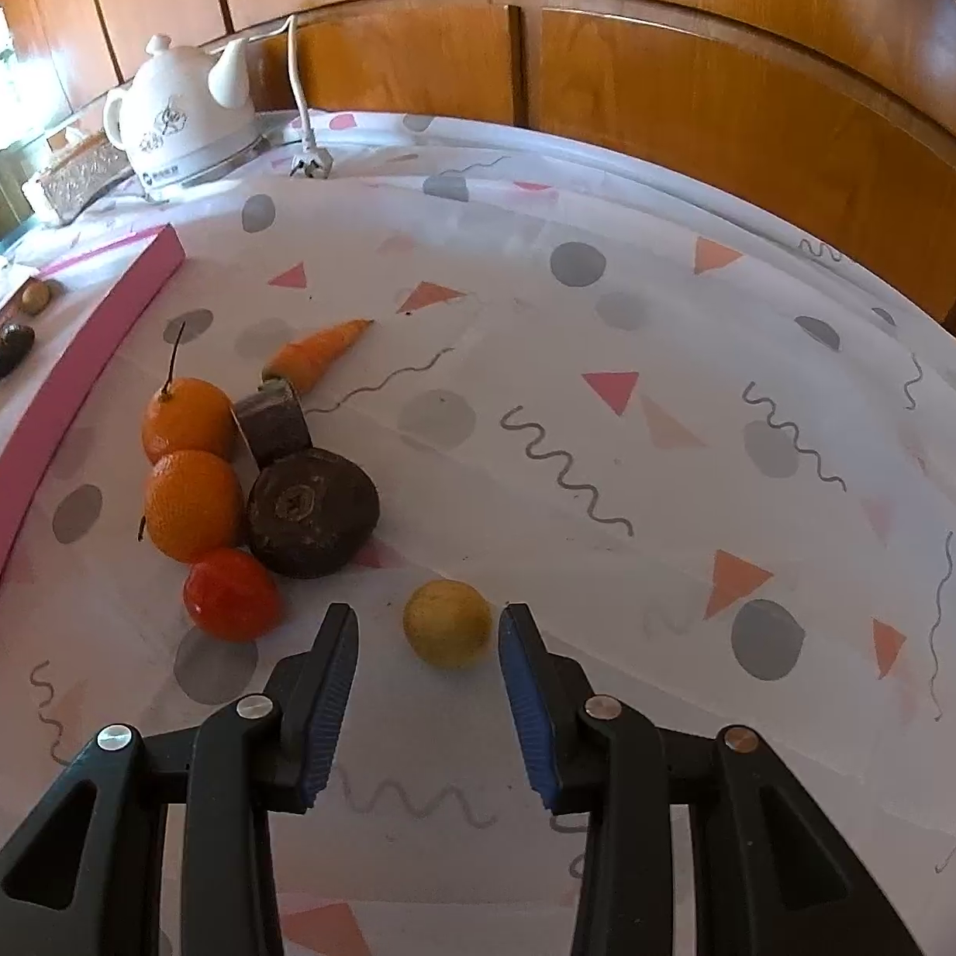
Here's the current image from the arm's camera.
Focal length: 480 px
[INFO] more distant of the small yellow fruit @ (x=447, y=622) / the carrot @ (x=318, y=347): the carrot
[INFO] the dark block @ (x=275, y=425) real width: 0.9 in
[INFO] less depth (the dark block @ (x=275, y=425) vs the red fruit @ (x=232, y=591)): the red fruit
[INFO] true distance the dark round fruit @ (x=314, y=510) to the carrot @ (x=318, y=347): 3.5 in
